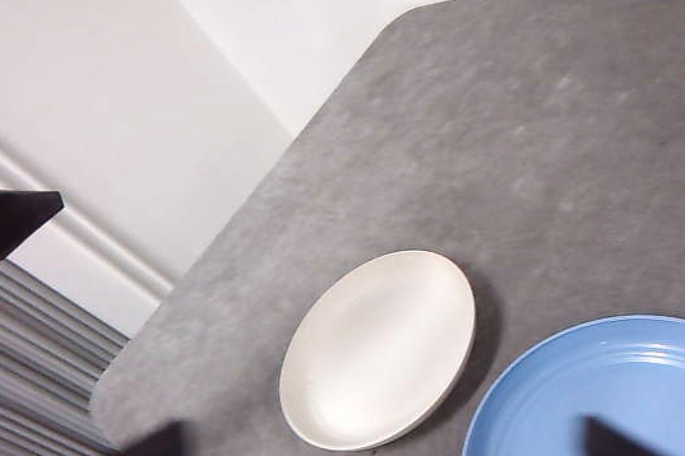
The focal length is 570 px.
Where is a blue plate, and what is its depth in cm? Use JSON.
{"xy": [665, 406], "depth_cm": 35.0}
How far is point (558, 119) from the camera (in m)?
0.56
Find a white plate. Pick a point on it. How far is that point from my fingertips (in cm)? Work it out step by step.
Where the fingertips would meet: pixel (388, 434), depth ≈ 12.3 cm
White plate: pixel (378, 348), depth ≈ 51.5 cm
Forward = object depth − fingertip depth = 51.5 − 12.3 = 39.2 cm
Right of the fingertips ≈ -0.6 cm
Down from the fingertips ≈ 1.7 cm
Distance = √(forward² + right² + down²) = √(39.2² + (-0.6)² + 1.7²) = 39.2 cm
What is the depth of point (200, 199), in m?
1.46
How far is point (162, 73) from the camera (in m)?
1.31
